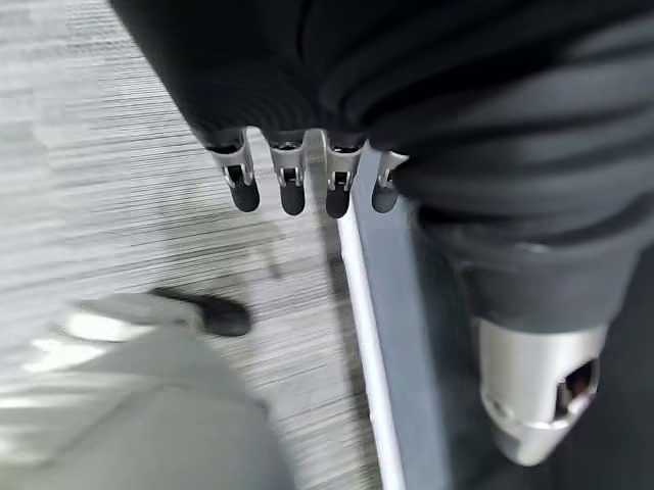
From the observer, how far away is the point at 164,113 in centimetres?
54.4

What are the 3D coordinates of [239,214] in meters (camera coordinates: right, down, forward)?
(-0.170, -0.088, 0.576)

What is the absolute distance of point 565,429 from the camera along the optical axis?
8.0 cm

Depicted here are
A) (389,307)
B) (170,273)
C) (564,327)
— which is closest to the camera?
(564,327)

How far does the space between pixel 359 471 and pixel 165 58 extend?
74.0cm

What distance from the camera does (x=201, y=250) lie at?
564 mm

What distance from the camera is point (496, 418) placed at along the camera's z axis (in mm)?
83

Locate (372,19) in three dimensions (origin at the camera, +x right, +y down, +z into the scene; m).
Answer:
(0.006, -0.036, 0.048)

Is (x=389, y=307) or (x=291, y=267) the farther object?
(x=291, y=267)

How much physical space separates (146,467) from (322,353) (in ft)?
1.459

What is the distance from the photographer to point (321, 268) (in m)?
0.613

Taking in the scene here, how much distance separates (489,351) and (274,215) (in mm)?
548

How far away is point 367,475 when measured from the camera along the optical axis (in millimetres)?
645

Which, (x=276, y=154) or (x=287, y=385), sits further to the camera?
(x=287, y=385)

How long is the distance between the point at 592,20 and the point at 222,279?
1.921 feet

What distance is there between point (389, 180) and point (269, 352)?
1.705 ft

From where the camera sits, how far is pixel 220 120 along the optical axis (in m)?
0.091

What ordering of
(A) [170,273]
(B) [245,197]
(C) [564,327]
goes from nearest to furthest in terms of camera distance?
1. (C) [564,327]
2. (B) [245,197]
3. (A) [170,273]

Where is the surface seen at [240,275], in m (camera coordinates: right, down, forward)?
(-0.169, 0.021, 0.579)

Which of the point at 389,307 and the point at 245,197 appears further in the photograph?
the point at 389,307

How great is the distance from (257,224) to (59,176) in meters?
0.315

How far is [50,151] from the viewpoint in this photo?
0.511m

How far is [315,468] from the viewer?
2.038 ft
